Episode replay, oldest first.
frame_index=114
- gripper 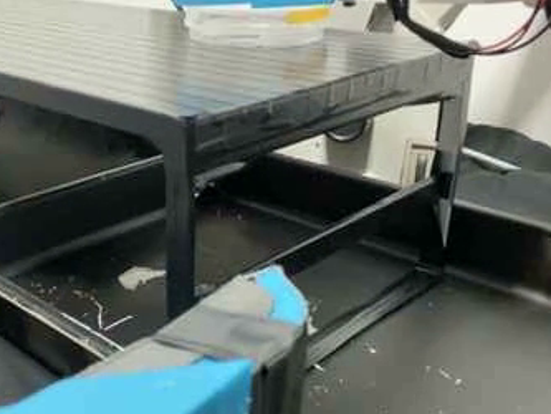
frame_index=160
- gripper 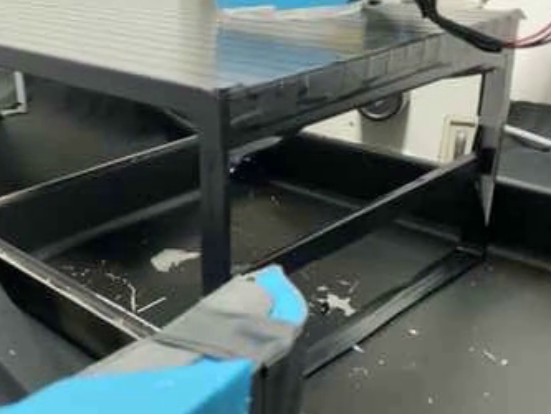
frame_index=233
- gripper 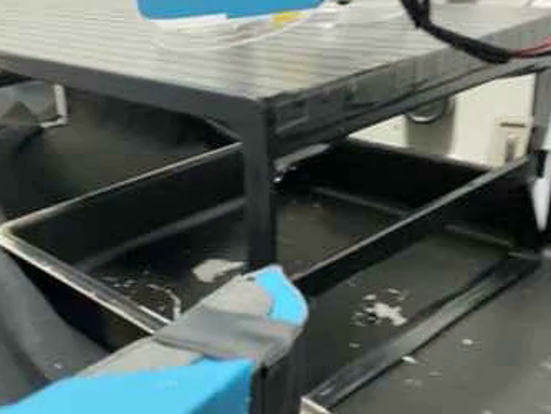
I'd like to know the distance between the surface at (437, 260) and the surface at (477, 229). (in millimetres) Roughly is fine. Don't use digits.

fifty-one millimetres

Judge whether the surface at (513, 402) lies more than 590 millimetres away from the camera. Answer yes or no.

no

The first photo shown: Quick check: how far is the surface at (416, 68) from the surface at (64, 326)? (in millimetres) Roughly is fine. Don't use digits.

two hundred twenty-five millimetres

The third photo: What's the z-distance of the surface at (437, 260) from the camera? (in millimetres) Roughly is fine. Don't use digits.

four hundred eighty-four millimetres

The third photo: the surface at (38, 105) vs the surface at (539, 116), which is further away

the surface at (38, 105)

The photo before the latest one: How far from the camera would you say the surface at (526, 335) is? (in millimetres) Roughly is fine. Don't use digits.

four hundred eight millimetres

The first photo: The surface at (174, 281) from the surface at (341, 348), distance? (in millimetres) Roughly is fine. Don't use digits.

one hundred forty-six millimetres

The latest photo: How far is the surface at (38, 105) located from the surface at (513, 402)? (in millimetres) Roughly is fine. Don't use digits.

seven hundred seven millimetres

